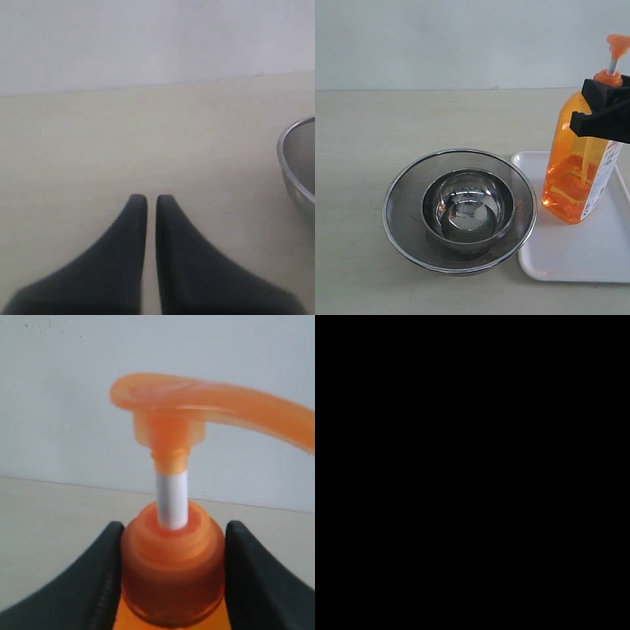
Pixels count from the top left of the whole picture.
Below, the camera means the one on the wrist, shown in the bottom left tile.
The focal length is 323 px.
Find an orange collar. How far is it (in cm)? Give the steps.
Position in the image: (174, 571)
Edge pixels: (123, 565), (223, 563)
Span in pixels = sqrt((223 - 123)^2 + (565 - 563)^2) = 100 px
Real span ≈ 3.1 cm
Depth = focal length * real span / span in pixels = 323 * 3.1 / 100 = 10.0 cm
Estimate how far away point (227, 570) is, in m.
0.105
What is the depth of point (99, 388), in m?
0.486
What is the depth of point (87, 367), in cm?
47.3
